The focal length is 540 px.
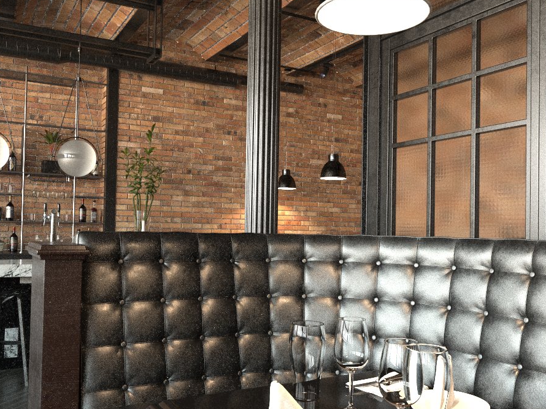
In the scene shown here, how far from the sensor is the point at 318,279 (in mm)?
2632

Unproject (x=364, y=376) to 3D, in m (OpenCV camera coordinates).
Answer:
(0.30, 0.56, 1.76)

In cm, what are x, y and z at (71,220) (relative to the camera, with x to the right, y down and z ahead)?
(-255, 21, 687)

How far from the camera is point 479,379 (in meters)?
2.13

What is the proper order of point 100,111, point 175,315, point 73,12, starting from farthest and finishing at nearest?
point 100,111, point 73,12, point 175,315

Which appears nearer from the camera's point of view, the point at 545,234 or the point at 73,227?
the point at 545,234

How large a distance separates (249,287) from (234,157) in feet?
16.7

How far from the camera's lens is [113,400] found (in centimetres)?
218

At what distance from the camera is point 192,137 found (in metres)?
7.25

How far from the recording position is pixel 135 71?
671cm

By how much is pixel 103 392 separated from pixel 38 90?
18.0ft

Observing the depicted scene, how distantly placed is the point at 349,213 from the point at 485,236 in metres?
5.69

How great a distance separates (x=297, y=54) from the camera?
741 cm

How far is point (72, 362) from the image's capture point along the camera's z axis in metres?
2.10

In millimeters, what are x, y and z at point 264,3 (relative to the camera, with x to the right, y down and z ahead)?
(-49, -1188, 3235)

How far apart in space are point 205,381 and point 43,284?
82 centimetres

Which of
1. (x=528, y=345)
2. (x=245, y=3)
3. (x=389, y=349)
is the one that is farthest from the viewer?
(x=245, y=3)

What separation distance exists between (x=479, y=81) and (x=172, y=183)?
4872 millimetres

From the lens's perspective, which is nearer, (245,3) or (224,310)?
(224,310)

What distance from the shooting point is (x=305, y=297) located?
2.63 metres

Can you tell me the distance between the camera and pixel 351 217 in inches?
336

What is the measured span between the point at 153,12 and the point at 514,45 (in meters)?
4.16
